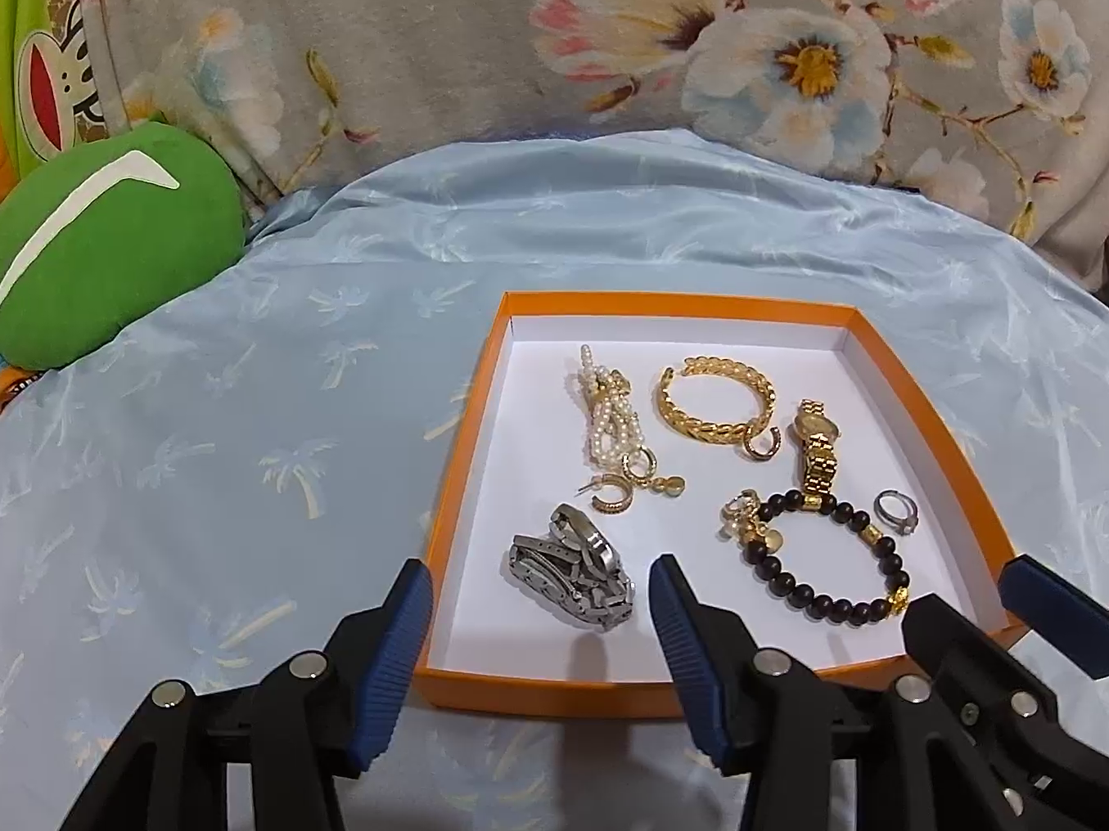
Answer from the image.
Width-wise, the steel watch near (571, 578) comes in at 3.9 centimeters.
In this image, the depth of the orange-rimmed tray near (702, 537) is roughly 17.7 centimeters.
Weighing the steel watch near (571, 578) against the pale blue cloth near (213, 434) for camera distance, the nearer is the steel watch.
